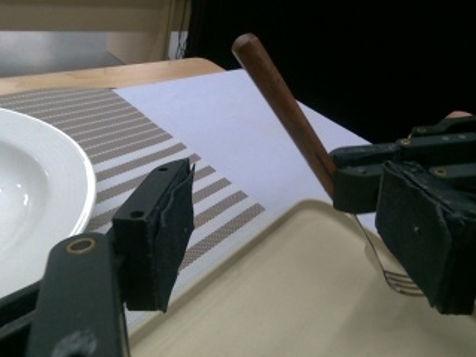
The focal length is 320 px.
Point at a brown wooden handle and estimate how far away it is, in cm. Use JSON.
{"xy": [247, 48], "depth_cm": 12.8}
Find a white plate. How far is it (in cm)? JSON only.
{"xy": [17, 174], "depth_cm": 24.4}
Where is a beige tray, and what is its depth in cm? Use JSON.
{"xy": [298, 299], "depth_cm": 24.2}
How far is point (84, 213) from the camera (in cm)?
20.9
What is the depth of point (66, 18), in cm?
137.0
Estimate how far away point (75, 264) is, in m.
0.06
